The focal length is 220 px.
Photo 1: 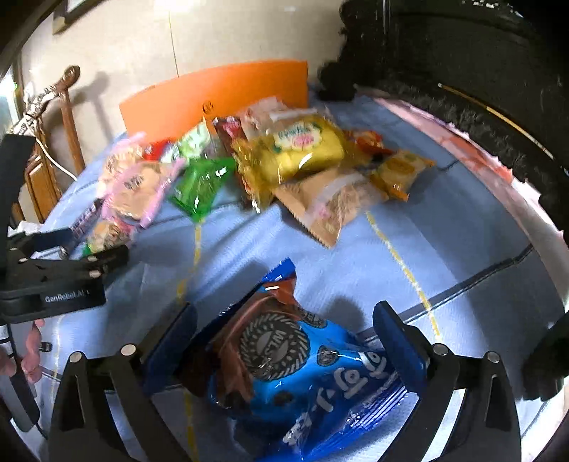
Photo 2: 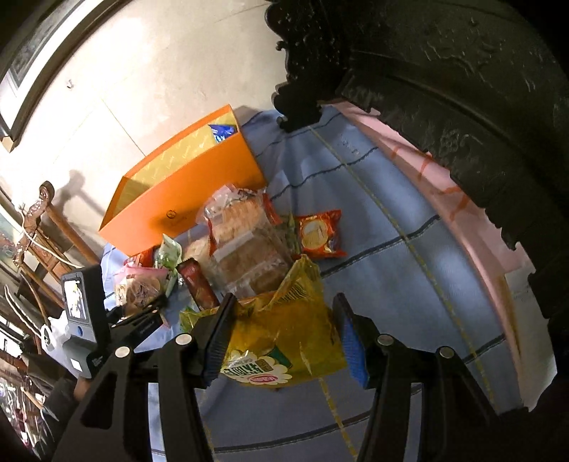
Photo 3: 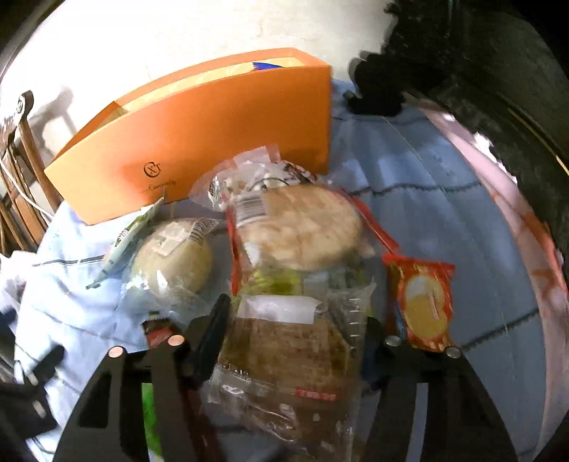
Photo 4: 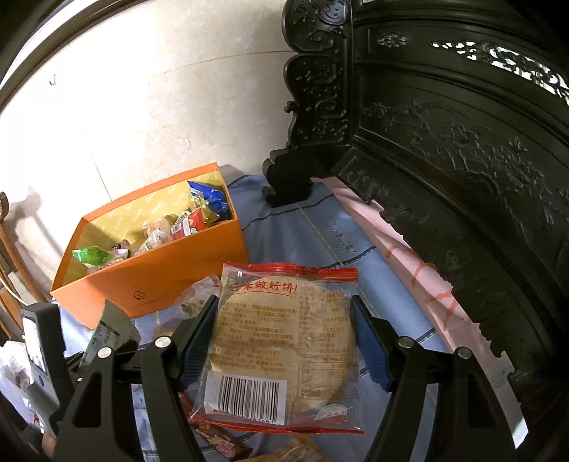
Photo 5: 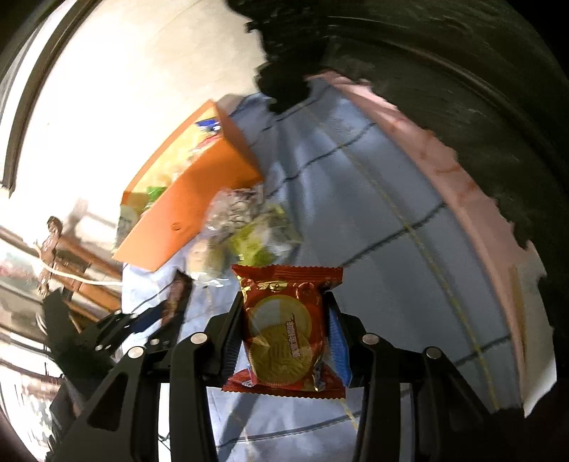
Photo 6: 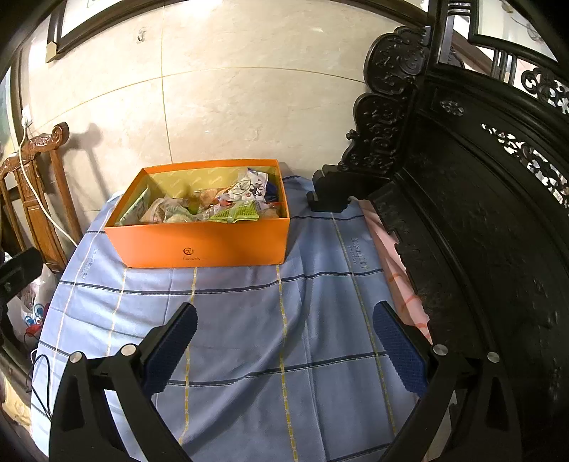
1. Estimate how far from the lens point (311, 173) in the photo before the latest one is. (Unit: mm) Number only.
325
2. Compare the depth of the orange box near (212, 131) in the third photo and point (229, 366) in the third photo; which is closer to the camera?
point (229, 366) in the third photo
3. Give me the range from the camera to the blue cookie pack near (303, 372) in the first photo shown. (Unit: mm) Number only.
79
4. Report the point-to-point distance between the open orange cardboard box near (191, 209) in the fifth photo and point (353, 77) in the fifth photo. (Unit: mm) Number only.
357
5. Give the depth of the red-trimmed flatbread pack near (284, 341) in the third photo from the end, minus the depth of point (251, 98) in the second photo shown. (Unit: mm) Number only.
-355
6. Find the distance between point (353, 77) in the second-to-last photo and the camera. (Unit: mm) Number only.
287
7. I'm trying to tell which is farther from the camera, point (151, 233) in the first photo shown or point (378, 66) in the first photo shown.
point (378, 66) in the first photo shown
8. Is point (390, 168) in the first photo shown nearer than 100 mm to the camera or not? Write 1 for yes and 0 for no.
0
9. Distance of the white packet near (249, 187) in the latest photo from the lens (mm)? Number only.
394
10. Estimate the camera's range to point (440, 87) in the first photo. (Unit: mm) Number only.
267
